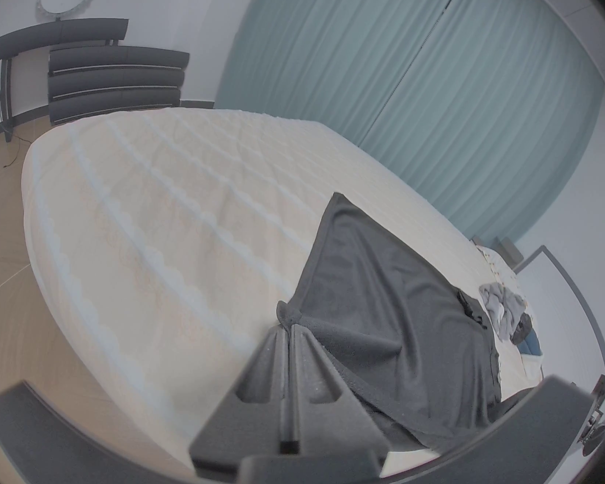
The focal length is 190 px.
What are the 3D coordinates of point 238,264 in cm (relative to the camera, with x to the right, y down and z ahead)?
(-6.6, 2.3, 18.8)

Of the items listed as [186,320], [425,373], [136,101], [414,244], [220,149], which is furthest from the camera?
[136,101]

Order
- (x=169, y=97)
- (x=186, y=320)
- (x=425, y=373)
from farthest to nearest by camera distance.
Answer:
(x=169, y=97), (x=425, y=373), (x=186, y=320)

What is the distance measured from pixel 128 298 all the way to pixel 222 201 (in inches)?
6.27

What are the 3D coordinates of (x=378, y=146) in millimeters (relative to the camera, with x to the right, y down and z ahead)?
(621, -762, 1376)

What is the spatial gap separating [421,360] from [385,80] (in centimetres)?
169.3

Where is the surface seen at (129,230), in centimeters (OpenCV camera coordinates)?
(-16.8, -0.9, 14.2)

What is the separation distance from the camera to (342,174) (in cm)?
54.3

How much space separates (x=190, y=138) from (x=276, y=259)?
11.46 inches

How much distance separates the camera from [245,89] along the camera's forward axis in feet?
4.954

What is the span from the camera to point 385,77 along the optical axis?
107.7 centimetres

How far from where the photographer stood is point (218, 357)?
12.5 centimetres

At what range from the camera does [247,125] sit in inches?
18.66

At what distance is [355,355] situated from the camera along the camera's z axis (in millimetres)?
169

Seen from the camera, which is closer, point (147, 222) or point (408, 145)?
point (147, 222)

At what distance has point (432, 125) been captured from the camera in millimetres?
1126

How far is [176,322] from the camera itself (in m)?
0.124

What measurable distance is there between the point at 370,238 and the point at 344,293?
0.508 feet

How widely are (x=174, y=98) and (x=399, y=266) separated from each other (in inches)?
84.70

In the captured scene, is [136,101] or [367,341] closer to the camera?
[367,341]

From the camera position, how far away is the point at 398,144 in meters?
1.307

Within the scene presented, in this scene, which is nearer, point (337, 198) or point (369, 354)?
point (369, 354)

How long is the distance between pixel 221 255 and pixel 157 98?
1957 millimetres
